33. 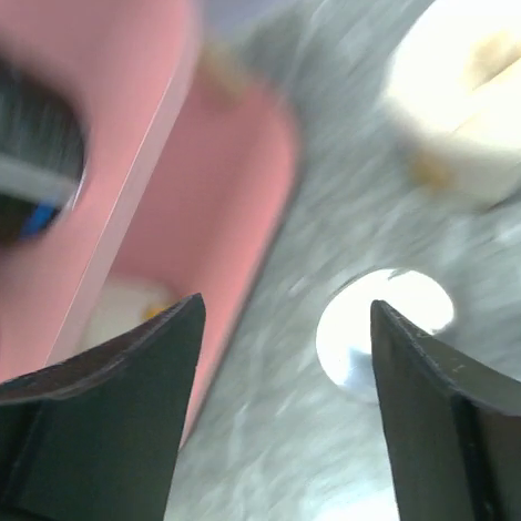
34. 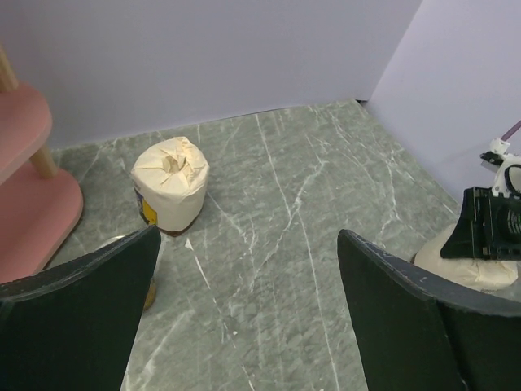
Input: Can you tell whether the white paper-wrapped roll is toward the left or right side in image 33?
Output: right
